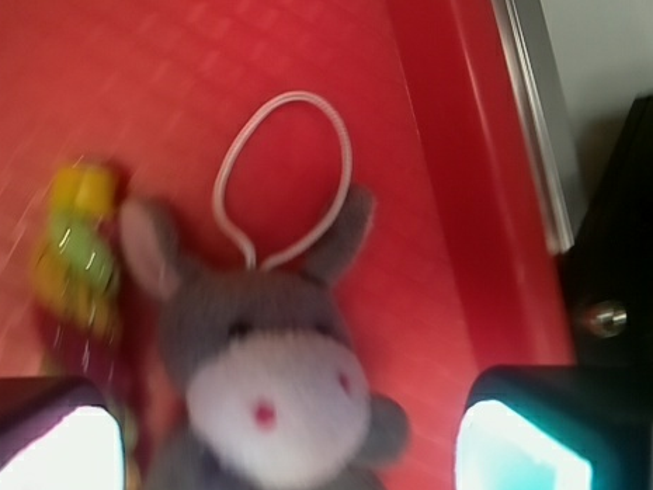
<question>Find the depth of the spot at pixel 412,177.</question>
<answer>124 millimetres.</answer>
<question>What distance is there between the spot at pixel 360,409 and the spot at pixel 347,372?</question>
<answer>7 millimetres.</answer>
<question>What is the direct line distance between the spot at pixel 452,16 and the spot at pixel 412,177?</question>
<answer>39 millimetres.</answer>
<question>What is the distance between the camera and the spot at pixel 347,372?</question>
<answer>86 millimetres.</answer>
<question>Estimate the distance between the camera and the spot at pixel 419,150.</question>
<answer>124 millimetres.</answer>
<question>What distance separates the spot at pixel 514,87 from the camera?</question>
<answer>116 millimetres.</answer>
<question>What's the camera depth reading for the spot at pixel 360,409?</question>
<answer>85 millimetres.</answer>
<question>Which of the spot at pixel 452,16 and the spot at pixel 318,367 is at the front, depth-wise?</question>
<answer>The spot at pixel 318,367.</answer>
